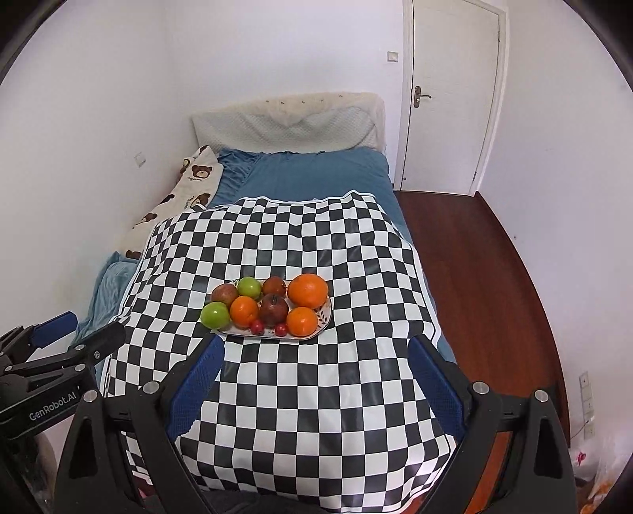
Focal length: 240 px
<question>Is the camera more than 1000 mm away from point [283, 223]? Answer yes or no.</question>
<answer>no</answer>
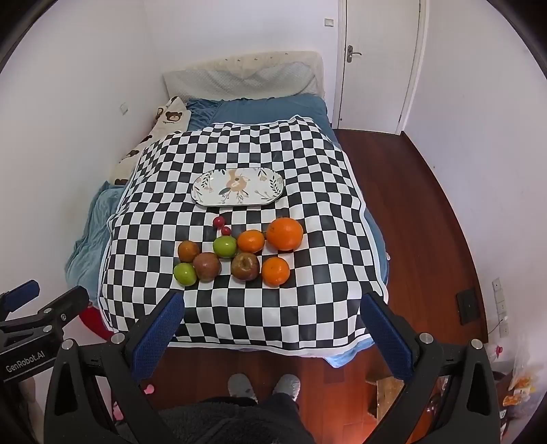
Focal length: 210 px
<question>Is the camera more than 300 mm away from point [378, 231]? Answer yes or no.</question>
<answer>yes</answer>
